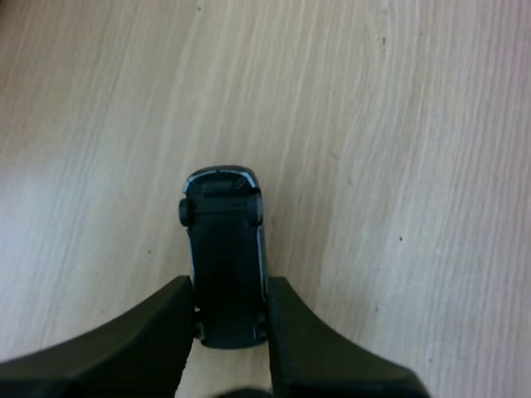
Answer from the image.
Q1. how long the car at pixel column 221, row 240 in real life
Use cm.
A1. 6.4 cm

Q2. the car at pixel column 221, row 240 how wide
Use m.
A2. 0.025 m

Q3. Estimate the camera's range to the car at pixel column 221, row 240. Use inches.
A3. 4.3 in

